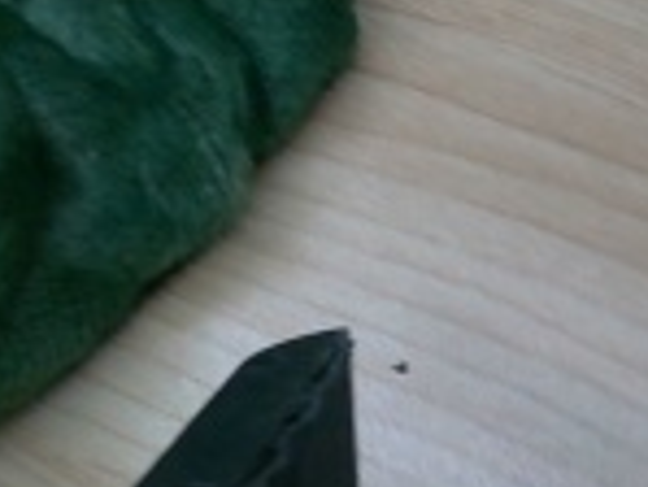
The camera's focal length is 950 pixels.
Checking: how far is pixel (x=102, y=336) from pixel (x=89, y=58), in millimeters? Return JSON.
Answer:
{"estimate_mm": 40}
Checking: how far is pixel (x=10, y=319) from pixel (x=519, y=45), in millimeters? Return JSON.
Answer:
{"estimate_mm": 85}
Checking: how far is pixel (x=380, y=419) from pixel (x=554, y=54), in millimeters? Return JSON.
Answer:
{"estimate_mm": 65}
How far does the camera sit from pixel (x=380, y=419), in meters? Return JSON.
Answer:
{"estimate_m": 0.130}
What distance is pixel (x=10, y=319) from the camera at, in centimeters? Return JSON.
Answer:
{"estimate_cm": 14.2}
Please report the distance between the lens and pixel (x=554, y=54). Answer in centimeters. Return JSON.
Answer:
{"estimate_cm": 15.0}
